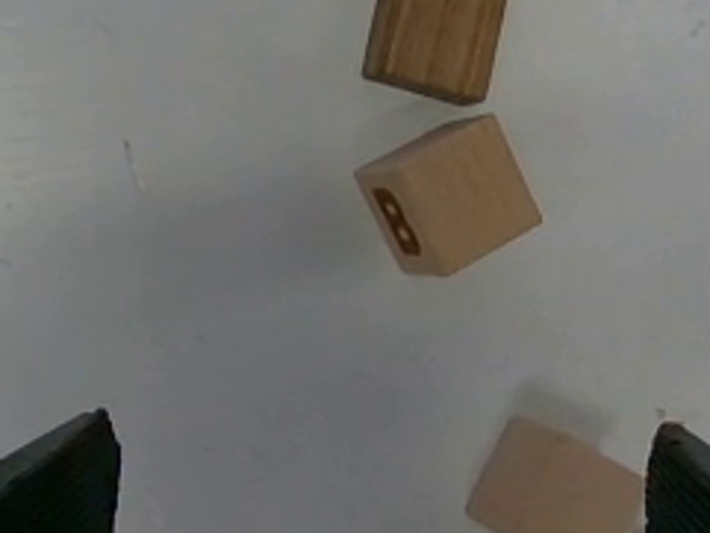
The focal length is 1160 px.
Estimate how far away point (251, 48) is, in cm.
28.2
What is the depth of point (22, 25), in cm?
26.3
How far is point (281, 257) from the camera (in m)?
0.29
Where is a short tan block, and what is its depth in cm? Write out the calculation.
Position in the image: (446, 198)
Opposite edges: (385, 231), (516, 165)
Apparent size = √((516 − 385)² + (231 − 165)²) = 147 px
Actual size ≈ 3.7 cm
Distance from the camera = focal length × actual size ÷ apparent size = 1160 × 3.7 ÷ 147 = 29.2 cm
